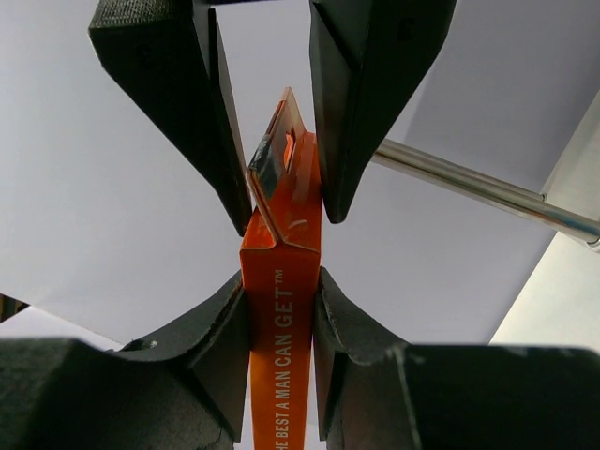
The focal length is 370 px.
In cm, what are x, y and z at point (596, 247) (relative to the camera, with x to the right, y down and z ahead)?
(32.7, 2.1, 39.9)

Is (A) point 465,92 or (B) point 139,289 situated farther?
(B) point 139,289

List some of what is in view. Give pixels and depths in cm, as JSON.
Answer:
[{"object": "pack", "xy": [281, 328], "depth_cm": 11.9}]

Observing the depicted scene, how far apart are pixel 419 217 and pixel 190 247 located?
1.440ft

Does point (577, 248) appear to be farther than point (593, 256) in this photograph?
Yes

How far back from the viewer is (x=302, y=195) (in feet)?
0.433

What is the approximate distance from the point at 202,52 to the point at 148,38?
0.011 meters

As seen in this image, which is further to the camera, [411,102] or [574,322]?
[411,102]

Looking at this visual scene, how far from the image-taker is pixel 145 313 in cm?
80.3

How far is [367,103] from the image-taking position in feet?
0.324

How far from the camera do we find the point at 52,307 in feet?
2.798

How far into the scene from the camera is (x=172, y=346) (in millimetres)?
69

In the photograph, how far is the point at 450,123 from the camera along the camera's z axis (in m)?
0.584

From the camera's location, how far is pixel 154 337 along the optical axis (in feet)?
0.250

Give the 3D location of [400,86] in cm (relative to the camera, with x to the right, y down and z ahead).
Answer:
(2.7, -3.7, 9.6)

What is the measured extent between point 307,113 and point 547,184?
39.6 centimetres

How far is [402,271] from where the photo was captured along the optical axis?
2.219 feet

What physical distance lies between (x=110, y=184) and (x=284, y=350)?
719 millimetres
